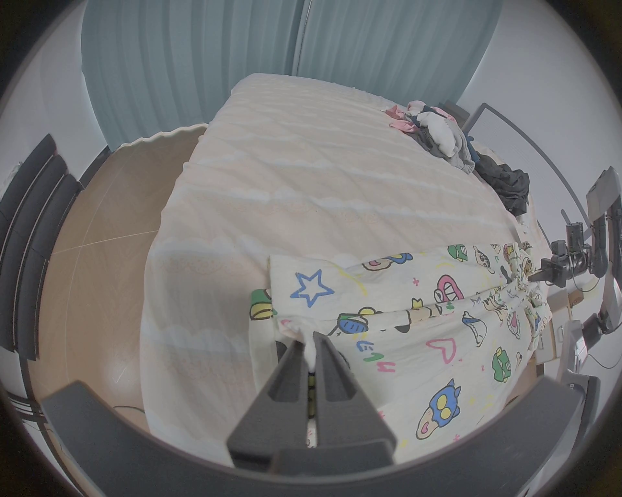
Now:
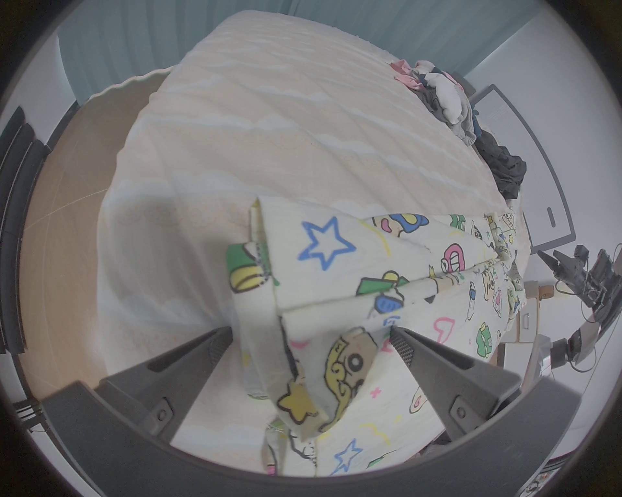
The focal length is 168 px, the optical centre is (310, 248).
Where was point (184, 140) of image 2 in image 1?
[217, 209]
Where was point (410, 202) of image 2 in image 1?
[405, 246]
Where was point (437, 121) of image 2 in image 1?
[434, 158]
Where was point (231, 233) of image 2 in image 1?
[254, 282]
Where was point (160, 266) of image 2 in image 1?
[200, 303]
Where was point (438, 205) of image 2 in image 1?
[436, 243]
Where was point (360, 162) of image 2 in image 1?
[357, 218]
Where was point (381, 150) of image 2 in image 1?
[377, 203]
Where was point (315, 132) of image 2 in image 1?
[318, 197]
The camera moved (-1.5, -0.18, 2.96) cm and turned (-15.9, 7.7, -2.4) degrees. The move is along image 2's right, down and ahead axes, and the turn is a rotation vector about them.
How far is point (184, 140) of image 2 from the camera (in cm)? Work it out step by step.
Match in image 1: (217, 209)
Lens distortion: too large to triangulate
Depth by eye ≈ 9.4 cm
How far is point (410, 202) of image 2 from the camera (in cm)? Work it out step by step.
Match in image 1: (405, 246)
Lens distortion: too large to triangulate
Depth by eye ≈ 15.0 cm
